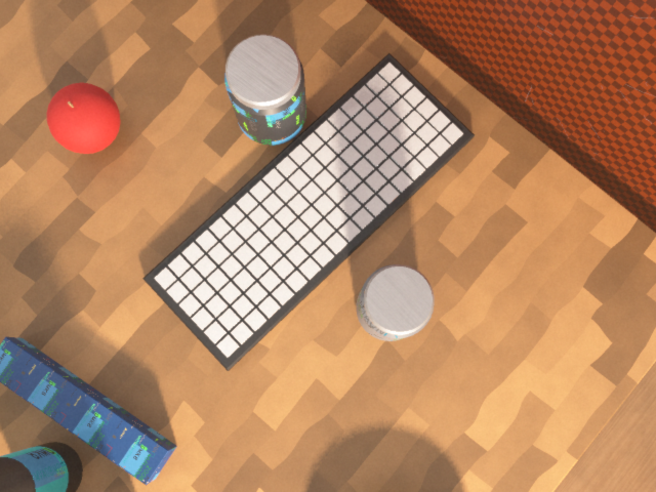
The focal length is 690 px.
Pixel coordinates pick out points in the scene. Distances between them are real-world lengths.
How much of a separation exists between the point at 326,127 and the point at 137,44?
0.234m

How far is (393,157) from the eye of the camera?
72.7 centimetres

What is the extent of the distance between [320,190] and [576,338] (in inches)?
12.03

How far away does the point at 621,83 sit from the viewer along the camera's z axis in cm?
62.5

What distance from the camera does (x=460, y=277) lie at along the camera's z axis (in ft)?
2.372

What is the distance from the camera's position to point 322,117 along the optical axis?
2.418ft

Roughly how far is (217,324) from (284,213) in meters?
0.132

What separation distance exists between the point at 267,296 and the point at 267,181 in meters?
0.120

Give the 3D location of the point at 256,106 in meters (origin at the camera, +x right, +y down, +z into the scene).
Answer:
(-0.066, -0.130, 0.637)

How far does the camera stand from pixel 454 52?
0.794 m

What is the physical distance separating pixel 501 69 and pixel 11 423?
633mm

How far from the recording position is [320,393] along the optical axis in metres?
0.702

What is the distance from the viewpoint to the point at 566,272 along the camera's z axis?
0.725 metres

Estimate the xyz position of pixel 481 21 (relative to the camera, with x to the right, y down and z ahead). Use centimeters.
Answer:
(15.6, -22.9, 70.3)

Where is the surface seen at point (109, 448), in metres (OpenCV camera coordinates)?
(-0.208, 0.193, 0.653)

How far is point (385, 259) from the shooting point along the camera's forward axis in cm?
72.6

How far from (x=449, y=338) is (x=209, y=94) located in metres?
0.368

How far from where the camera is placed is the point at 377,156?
2.385 ft
